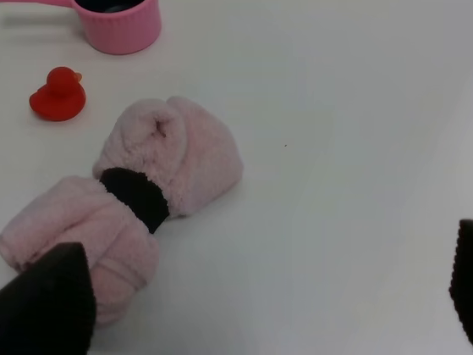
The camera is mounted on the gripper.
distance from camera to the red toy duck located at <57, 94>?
18.4 in
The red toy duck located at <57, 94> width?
2.1 in
